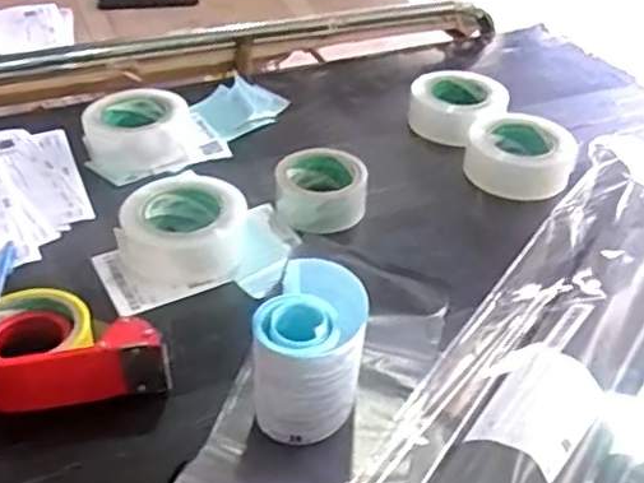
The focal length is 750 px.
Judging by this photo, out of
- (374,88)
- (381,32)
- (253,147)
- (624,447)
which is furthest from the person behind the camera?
(381,32)

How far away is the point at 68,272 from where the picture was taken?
782 mm

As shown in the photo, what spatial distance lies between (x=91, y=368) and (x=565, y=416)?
0.367m

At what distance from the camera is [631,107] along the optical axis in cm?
107.0

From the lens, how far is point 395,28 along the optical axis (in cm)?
123.8

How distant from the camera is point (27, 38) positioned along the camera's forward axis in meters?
1.172

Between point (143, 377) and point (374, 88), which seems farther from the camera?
point (374, 88)

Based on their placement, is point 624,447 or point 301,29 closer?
point 624,447

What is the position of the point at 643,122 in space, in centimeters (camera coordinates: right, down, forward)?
(44.7, -16.5, 104.0)

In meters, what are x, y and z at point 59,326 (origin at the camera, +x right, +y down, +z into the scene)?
(-0.225, 0.073, 0.652)

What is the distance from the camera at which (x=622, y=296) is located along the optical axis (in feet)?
2.156

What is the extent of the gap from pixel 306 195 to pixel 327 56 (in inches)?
18.27

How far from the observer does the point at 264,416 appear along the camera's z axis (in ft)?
1.929

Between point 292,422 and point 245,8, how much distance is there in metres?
1.020

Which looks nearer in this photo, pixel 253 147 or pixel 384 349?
pixel 384 349

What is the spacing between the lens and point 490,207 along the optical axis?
0.922 metres

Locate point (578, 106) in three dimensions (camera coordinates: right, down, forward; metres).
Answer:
(0.370, -0.195, 1.079)

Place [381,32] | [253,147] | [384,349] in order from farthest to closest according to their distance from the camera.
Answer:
[381,32] → [253,147] → [384,349]

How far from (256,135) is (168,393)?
458mm

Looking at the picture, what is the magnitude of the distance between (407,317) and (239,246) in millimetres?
194

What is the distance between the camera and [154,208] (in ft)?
2.623

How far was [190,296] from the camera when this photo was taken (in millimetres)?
752

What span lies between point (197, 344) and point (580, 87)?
0.783 m
